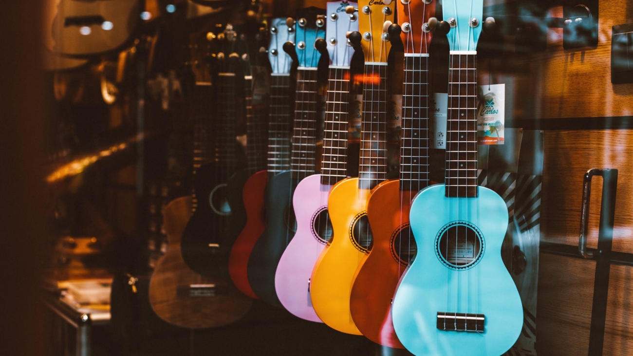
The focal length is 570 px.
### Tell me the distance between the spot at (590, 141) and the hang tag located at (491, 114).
About 16.8 cm.

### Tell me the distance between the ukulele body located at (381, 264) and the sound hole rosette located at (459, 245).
About 11.5 cm.

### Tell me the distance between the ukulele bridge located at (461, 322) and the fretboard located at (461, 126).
About 27.2 cm.

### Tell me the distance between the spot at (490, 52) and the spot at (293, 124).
About 32.8 cm.

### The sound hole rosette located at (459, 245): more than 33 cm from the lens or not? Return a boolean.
True

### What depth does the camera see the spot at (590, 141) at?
About 85.3 cm.

